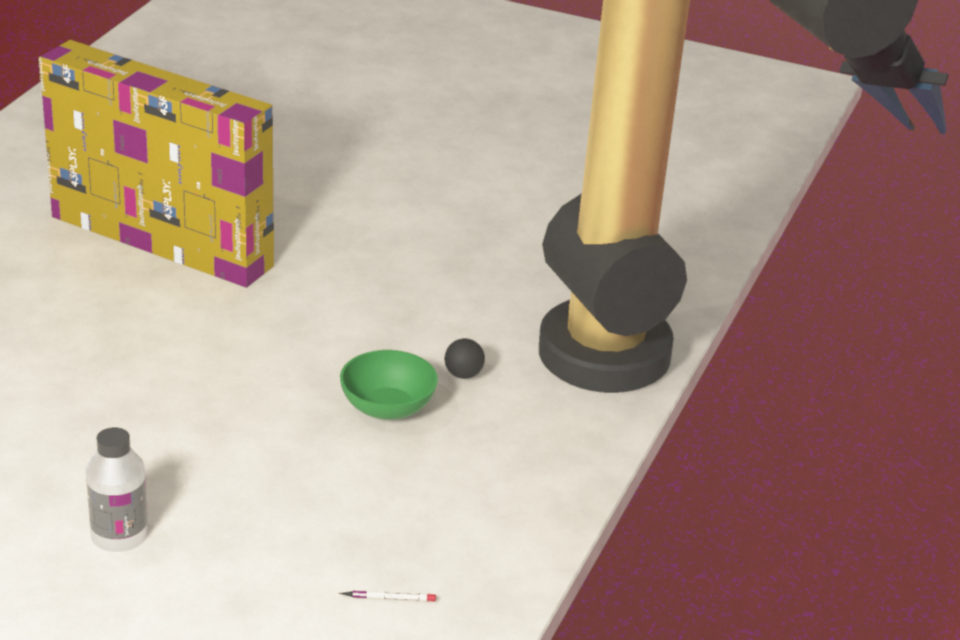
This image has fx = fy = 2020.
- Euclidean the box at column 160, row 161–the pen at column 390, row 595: 64 centimeters
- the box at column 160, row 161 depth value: 221 centimeters
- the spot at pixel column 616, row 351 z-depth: 210 centimeters
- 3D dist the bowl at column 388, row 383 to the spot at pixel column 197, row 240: 31 centimeters
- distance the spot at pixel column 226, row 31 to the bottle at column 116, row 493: 110 centimeters
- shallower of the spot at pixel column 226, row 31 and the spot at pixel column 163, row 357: The spot at pixel column 163, row 357
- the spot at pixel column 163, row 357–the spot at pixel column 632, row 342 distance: 49 centimeters
